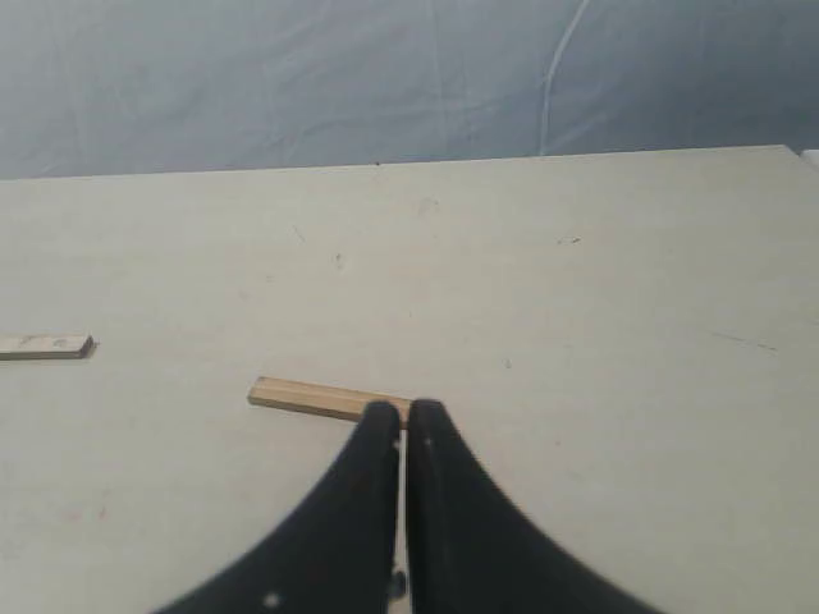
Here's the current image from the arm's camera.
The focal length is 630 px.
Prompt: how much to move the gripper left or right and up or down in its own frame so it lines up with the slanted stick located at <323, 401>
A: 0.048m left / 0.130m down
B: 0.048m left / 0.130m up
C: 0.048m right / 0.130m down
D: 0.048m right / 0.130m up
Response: A

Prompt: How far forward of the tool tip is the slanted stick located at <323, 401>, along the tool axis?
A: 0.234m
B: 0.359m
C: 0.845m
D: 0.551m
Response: A

